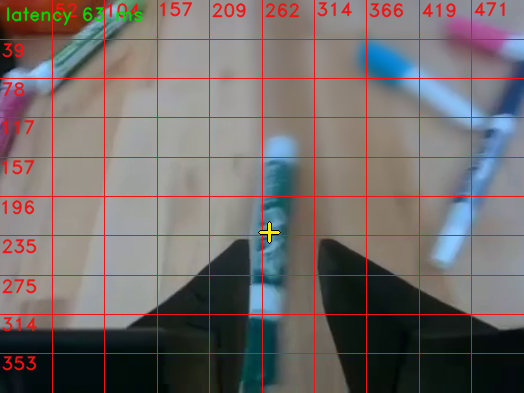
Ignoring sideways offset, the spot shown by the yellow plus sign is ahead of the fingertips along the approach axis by 5cm.
